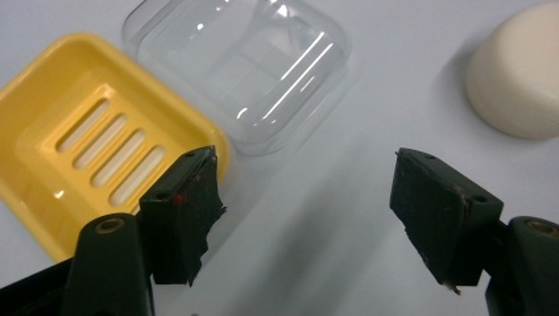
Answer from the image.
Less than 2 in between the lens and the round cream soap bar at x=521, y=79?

no

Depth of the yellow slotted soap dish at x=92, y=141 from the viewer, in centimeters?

Somewhere near 17.1 cm.

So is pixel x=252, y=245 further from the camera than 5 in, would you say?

yes

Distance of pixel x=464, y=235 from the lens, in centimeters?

About 7.0 cm.

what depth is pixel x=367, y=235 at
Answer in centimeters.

15.0 cm from the camera.

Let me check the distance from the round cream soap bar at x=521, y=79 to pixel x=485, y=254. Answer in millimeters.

102 mm

